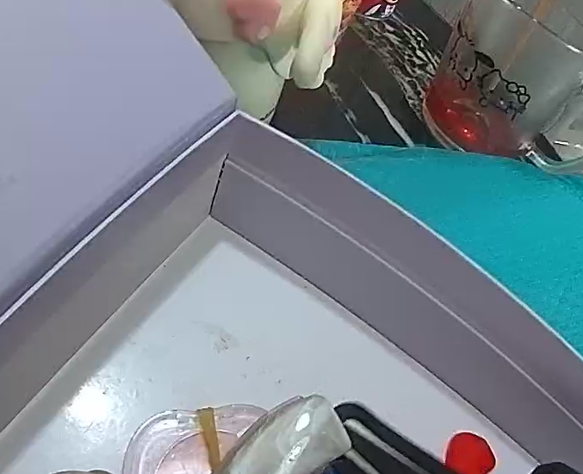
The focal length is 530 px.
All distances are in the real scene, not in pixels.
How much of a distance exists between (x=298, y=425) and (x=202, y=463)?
4.2 centimetres

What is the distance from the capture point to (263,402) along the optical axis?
0.573 ft

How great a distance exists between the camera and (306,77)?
0.635 ft

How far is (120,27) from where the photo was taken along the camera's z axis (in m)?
0.144

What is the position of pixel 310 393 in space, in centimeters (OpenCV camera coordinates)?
(0.8, 5.5, 18.2)

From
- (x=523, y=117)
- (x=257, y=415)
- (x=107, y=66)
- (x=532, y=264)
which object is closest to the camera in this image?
(x=107, y=66)

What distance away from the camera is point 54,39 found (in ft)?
0.415

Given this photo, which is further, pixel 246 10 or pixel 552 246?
pixel 552 246

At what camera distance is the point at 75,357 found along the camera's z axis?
16.0cm

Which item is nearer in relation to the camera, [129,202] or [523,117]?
[129,202]

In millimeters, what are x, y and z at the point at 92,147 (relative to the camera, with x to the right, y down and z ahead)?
(-51, -25, 131)

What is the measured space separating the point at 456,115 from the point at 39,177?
254mm

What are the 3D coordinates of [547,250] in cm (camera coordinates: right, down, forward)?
(14.4, 0.2, 27.0)

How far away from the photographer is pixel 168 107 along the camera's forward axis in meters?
0.153

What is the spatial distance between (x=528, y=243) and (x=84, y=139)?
22.9cm

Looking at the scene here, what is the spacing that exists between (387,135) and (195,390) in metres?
0.203

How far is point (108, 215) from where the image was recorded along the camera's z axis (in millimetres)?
134

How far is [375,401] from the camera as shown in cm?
18.9

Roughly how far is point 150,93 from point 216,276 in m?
0.077

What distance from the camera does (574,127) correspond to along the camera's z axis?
292 mm

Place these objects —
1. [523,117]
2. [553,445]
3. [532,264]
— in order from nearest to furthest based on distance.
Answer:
[553,445] → [532,264] → [523,117]

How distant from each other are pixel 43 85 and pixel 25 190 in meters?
0.030
